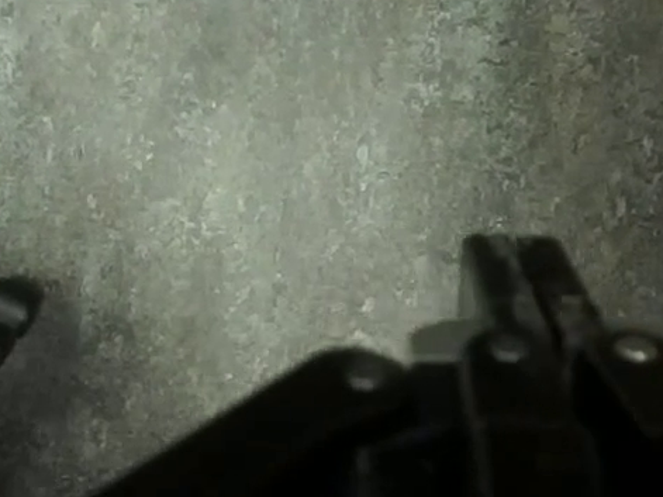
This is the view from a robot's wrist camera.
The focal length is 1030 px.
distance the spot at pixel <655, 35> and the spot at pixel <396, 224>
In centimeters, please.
31.2

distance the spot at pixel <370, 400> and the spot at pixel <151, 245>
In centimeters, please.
96.1

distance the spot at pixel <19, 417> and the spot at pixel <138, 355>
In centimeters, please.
15.1

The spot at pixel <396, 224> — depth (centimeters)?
105.3

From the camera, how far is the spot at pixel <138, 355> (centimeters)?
110.1

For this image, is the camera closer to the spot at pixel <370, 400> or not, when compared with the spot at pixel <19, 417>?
yes

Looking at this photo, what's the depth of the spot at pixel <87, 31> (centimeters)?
98.3

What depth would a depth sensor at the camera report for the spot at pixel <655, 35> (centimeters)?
98.8

